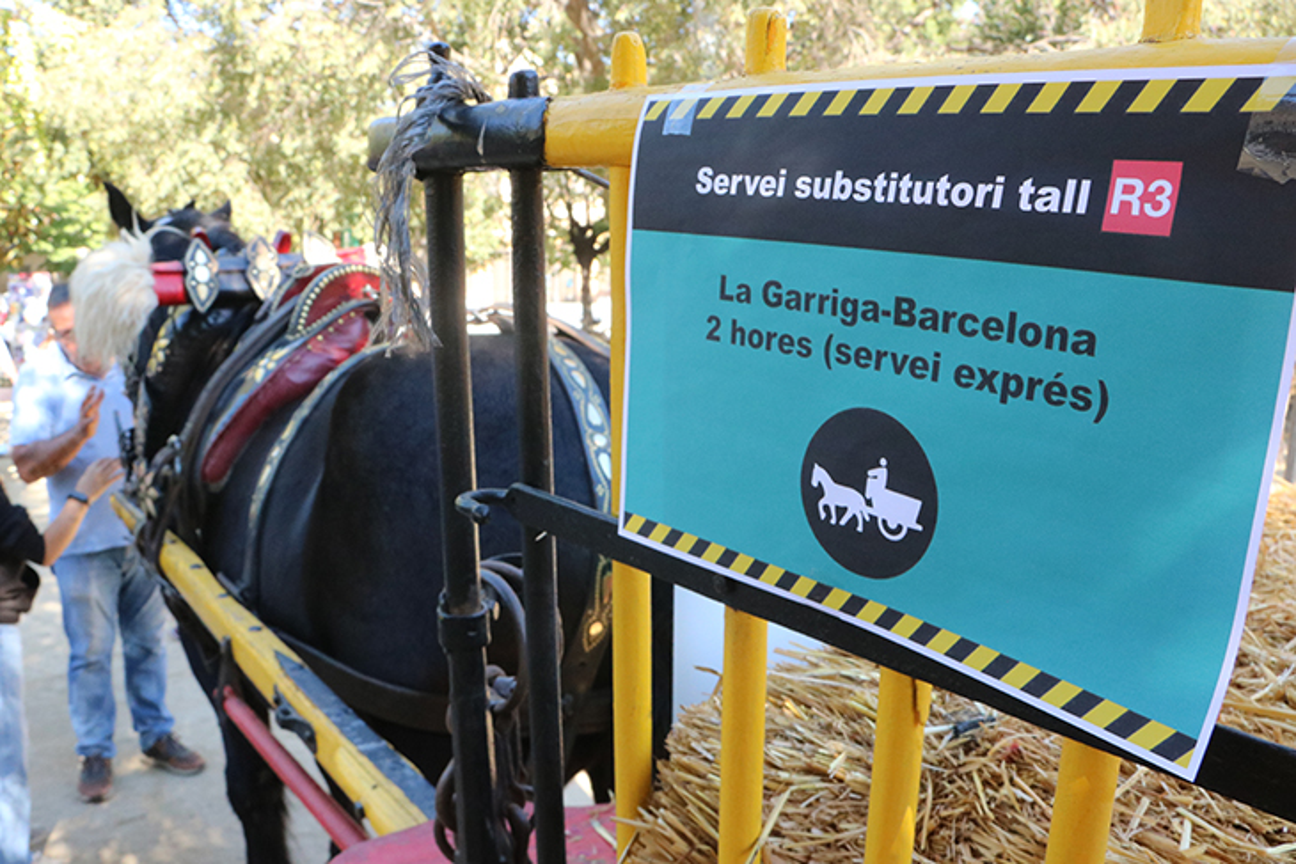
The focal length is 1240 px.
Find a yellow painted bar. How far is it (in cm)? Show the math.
Pixel: (620, 109)
Edges: (545, 130), (1286, 39)
Apparent span = sqrt((1286 - 545)^2 + (130 - 39)^2) = 747 px
Real span: about 47.0 cm
Distance from the camera = focal length * real span / apparent span = 1240 * 47.0 / 747 = 78.0 cm
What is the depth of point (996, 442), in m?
0.594
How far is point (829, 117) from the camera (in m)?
0.645
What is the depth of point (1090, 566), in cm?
57.4
